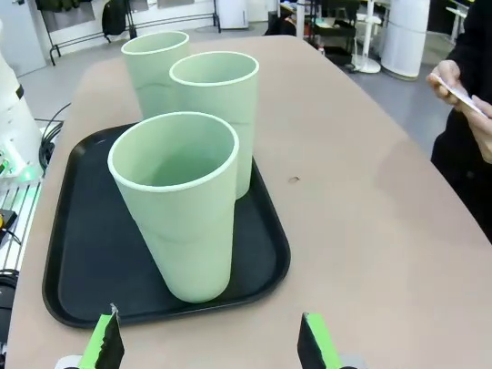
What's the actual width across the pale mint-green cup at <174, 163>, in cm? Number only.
7.5

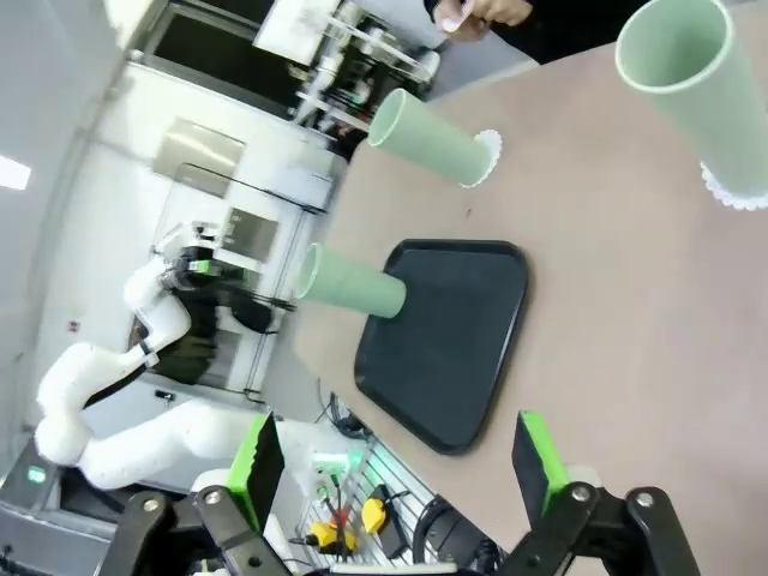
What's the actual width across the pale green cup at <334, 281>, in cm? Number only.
6.8

